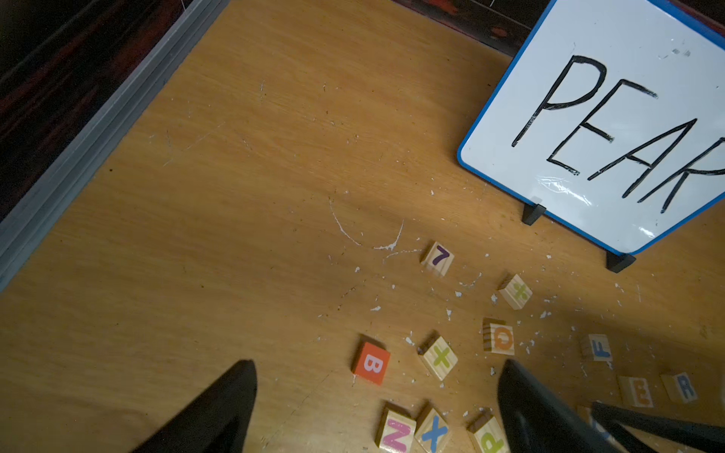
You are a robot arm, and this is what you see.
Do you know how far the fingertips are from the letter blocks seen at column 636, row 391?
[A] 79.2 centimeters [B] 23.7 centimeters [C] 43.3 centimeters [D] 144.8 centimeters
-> C
